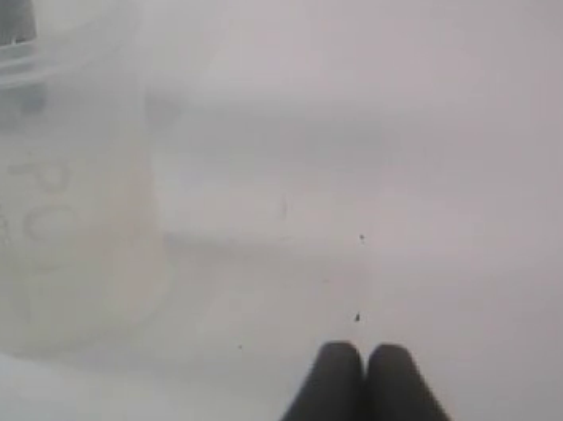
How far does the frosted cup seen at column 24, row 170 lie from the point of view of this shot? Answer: It's about 273 mm away.
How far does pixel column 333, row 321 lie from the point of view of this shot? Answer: It's about 343 mm away.
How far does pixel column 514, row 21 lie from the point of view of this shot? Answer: It's about 607 mm away.
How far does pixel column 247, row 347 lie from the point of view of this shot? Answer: It's about 333 mm away.
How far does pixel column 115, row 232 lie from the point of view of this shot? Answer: It's about 309 mm away.
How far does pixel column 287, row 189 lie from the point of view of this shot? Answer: It's about 426 mm away.
